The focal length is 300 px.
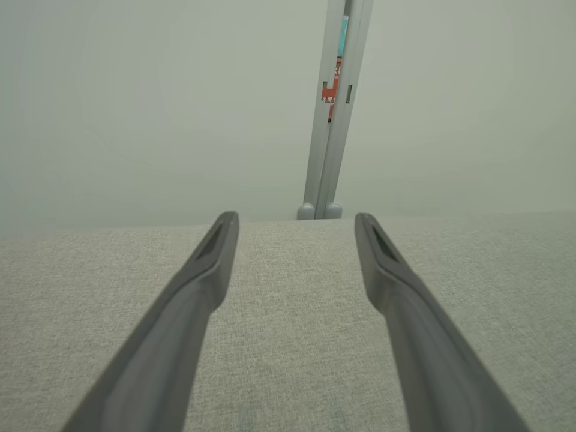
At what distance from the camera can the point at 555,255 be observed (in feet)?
1.072

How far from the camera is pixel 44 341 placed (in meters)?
0.184

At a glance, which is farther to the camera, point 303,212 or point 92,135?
point 303,212

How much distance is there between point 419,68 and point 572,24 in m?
0.370

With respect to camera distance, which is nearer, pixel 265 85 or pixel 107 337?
pixel 107 337

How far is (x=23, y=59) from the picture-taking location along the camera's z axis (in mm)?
440

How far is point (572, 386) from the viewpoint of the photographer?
18.3 cm

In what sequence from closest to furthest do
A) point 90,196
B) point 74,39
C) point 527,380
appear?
point 527,380 → point 74,39 → point 90,196

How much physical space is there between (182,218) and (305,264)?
43.1 cm

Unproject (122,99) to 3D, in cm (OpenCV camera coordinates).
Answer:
(-28.6, -20.2, 49.7)

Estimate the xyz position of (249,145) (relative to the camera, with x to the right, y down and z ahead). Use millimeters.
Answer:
(-75, -142, 580)

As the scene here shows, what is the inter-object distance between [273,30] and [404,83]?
0.913ft

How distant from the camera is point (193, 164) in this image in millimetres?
577

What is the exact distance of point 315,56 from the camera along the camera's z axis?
0.521 m

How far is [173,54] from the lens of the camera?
0.479m

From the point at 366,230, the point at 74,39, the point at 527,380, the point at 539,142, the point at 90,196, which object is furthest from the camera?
the point at 539,142

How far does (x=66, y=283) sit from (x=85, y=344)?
0.234 ft

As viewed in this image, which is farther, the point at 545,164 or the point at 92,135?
the point at 545,164

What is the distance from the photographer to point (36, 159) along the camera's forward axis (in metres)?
0.516

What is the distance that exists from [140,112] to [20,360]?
44.9cm

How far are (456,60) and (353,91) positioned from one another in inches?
8.82

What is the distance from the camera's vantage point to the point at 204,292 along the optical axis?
0.078 meters

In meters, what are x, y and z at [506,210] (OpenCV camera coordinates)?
(0.614, -0.016, 0.806)
